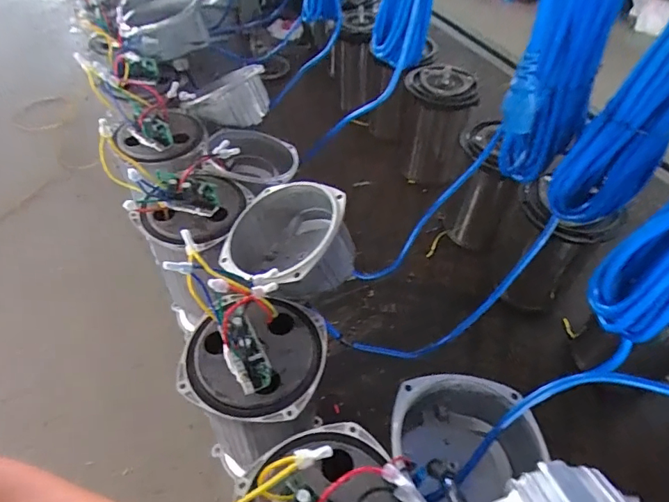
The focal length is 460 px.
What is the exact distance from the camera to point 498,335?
74.1 centimetres

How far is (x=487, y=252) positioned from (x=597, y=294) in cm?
43.4

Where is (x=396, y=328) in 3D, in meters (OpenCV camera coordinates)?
(0.100, 0.126, 0.741)

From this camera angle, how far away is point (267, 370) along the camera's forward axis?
413 mm

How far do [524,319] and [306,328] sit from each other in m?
0.451

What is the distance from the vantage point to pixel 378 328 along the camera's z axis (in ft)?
2.441

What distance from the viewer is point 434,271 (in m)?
0.827

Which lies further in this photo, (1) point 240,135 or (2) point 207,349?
(1) point 240,135

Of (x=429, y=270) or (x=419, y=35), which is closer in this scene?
(x=419, y=35)

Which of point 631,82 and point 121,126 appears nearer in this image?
point 631,82

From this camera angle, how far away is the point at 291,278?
44.2 centimetres

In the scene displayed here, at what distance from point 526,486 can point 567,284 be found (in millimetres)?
543

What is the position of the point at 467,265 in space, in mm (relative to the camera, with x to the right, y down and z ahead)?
(245, 28, 843)

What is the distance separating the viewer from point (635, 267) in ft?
1.279

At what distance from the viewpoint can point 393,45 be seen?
0.630 metres

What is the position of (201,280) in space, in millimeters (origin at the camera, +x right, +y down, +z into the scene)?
(-125, 28, 429)

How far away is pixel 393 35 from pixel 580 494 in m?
0.564

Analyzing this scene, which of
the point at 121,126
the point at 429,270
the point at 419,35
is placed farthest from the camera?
the point at 429,270

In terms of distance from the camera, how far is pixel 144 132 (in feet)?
2.141

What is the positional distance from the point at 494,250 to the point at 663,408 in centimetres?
36.5

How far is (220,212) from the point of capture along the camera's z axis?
22.62 inches

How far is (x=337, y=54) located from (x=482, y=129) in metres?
0.517

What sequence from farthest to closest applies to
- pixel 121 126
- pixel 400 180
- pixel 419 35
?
pixel 400 180 → pixel 121 126 → pixel 419 35
